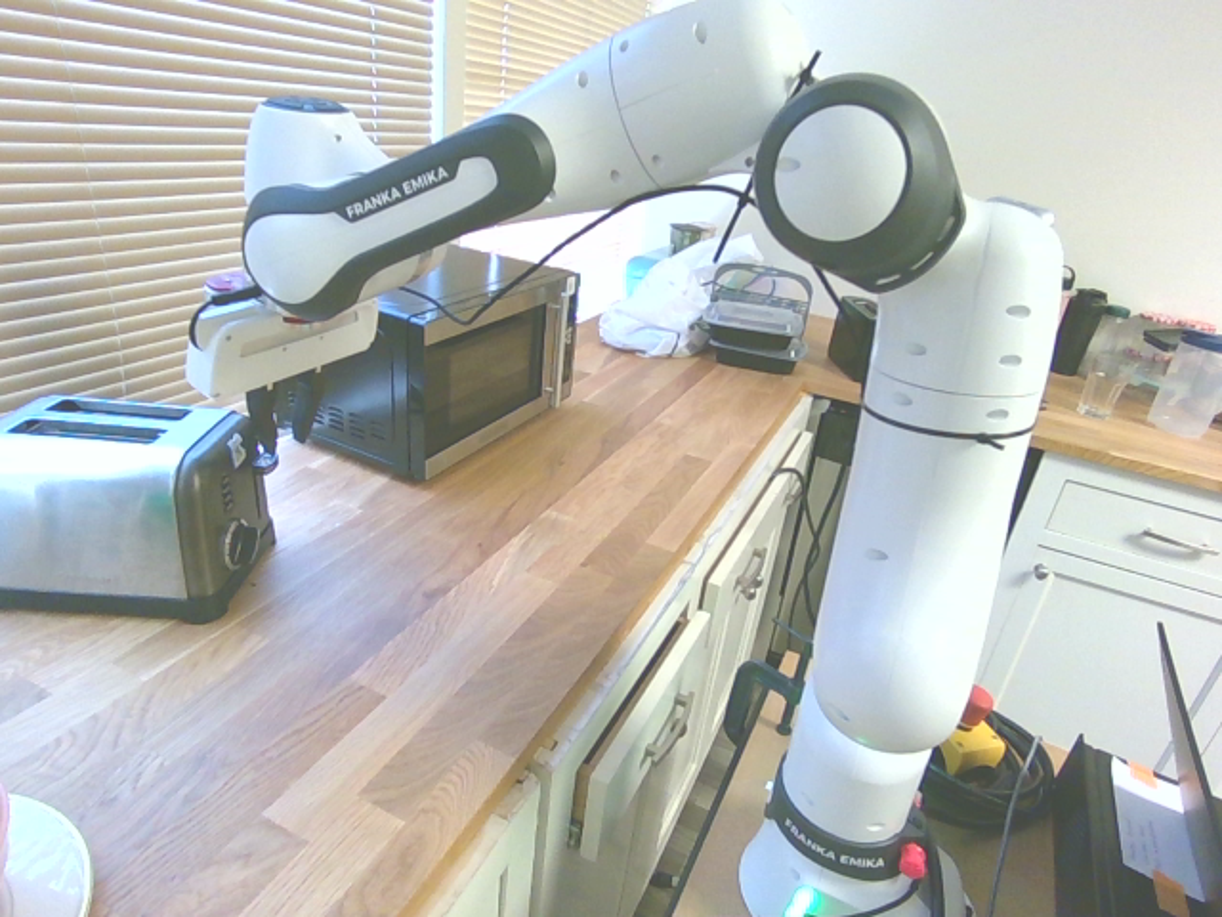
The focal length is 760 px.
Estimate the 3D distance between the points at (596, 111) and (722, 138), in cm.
8.3
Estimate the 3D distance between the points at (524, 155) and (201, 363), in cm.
36.6
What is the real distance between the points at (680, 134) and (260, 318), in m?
0.415
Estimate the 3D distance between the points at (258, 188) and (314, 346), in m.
0.169
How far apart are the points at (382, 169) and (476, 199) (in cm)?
6.9
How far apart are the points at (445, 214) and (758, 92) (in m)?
0.215
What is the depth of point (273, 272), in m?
0.545
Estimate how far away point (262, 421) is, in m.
0.758
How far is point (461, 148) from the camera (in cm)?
48.9
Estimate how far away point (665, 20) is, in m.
0.469
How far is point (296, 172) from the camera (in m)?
0.615
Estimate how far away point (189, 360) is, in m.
0.666
